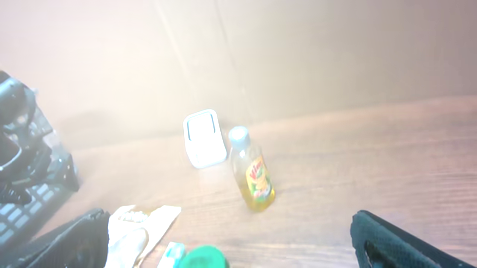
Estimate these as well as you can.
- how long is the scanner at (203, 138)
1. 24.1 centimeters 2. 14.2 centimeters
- 2
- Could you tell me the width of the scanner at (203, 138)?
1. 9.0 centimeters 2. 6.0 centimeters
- 1
